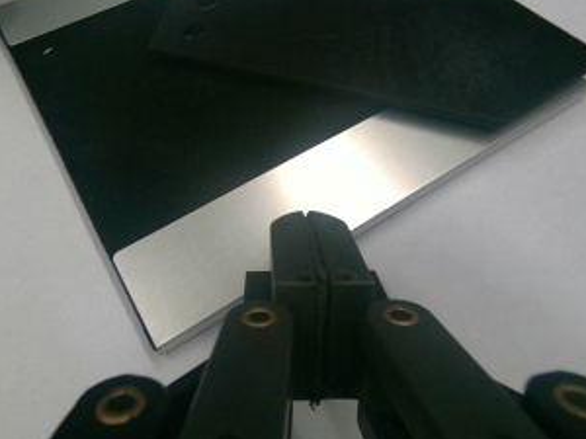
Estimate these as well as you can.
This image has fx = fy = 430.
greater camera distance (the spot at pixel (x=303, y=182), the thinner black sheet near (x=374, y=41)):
The thinner black sheet near (x=374, y=41).
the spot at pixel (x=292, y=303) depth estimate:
7.4 centimetres.
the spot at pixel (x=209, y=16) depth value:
15.6 centimetres.
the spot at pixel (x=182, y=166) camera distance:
12.6 centimetres.
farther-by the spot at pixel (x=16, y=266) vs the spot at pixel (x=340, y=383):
3.7 centimetres.
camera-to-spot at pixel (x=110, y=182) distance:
12.4 centimetres.
